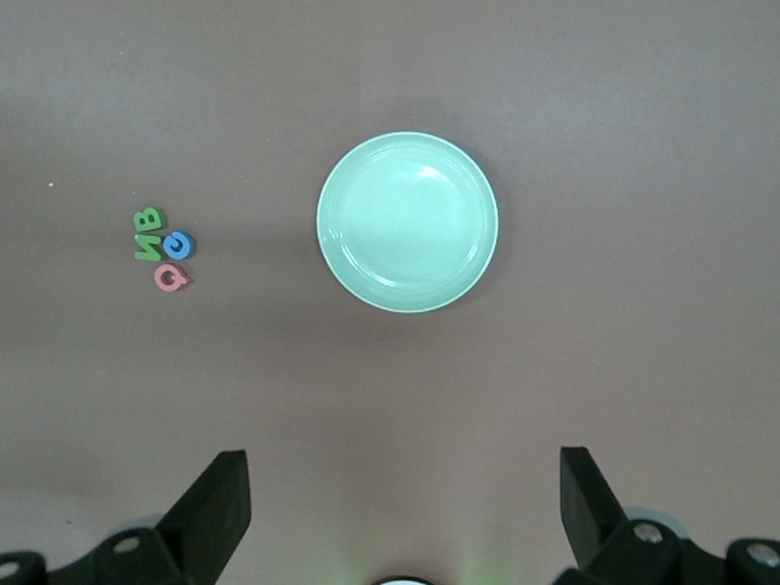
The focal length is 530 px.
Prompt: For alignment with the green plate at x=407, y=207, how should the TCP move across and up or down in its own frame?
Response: It's 0.022 m left and 0.074 m up in the gripper's frame.

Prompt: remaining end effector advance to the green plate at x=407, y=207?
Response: That'd be 0.442 m.

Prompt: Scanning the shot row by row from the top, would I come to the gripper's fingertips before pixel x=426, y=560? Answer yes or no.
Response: Yes.

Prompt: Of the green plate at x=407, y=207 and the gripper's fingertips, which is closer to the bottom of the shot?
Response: The gripper's fingertips are nearer the bottom of the shot than the green plate at x=407, y=207.

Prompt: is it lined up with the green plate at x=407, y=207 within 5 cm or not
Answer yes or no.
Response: no

